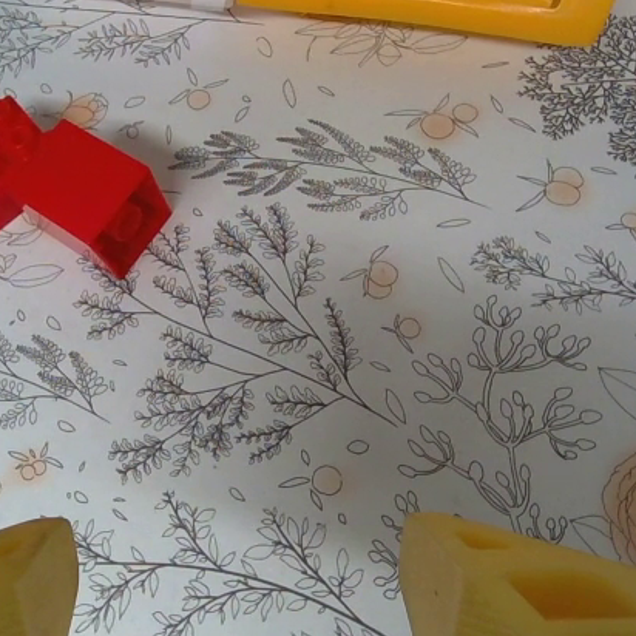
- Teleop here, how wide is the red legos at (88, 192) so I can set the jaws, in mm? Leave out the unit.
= 31
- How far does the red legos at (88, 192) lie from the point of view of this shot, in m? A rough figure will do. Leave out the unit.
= 0.19
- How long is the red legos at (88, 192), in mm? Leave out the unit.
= 49
